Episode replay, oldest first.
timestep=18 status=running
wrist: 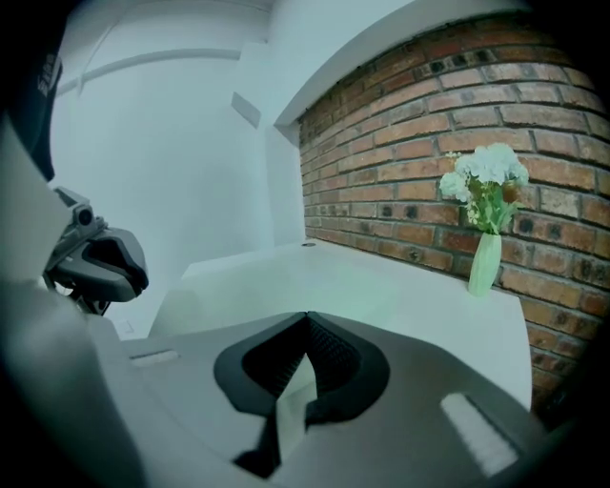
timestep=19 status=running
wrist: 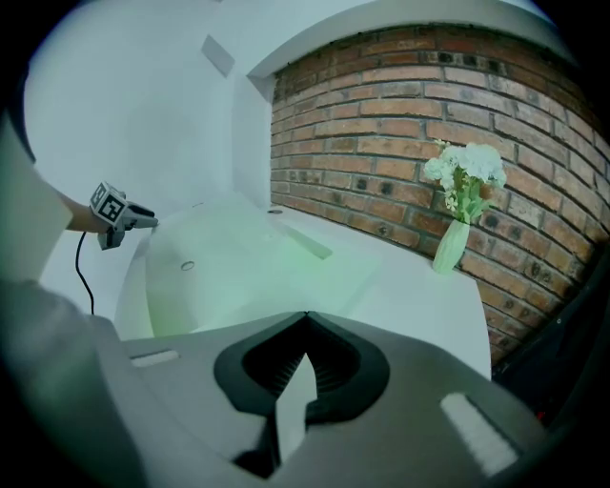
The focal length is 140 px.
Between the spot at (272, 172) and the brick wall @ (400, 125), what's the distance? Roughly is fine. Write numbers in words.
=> Twenty-three inches
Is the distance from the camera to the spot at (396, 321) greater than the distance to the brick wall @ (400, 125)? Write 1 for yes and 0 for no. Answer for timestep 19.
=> 0
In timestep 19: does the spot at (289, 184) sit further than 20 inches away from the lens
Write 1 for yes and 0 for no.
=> 1
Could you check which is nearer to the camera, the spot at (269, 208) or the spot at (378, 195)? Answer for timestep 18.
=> The spot at (378, 195)
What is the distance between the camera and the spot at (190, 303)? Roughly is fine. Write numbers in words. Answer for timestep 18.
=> Ten inches
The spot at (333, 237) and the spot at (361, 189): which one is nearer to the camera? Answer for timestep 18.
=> The spot at (361, 189)
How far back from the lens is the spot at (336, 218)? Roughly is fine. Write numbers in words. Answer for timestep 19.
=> Twenty inches
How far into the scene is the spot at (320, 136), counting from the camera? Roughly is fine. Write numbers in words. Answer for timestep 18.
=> Twenty-two inches
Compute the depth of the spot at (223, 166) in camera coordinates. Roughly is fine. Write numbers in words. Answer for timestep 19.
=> Twenty-four inches
